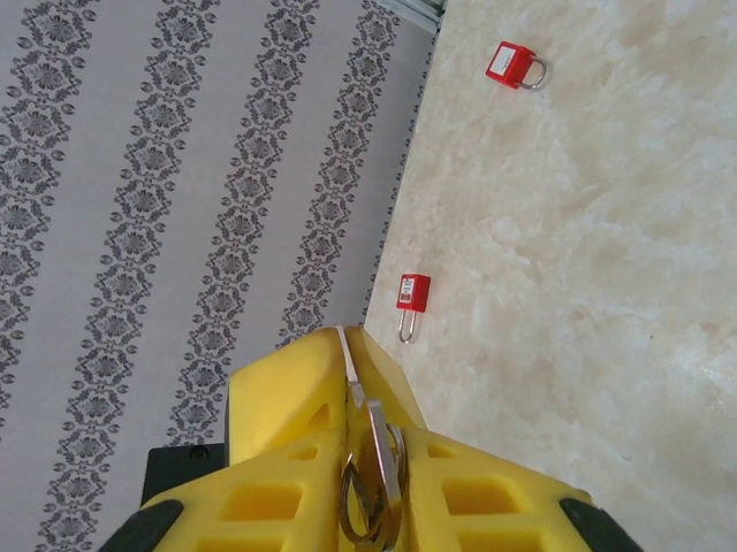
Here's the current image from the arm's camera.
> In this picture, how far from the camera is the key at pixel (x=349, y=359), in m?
~0.10 metres
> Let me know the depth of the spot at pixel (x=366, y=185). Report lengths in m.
~0.76 metres
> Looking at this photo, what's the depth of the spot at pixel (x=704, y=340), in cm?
~28 centimetres
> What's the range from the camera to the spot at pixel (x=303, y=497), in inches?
~3 inches
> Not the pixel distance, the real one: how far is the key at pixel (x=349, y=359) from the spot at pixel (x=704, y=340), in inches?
~11 inches
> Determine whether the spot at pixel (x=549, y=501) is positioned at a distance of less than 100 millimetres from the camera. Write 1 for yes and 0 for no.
1
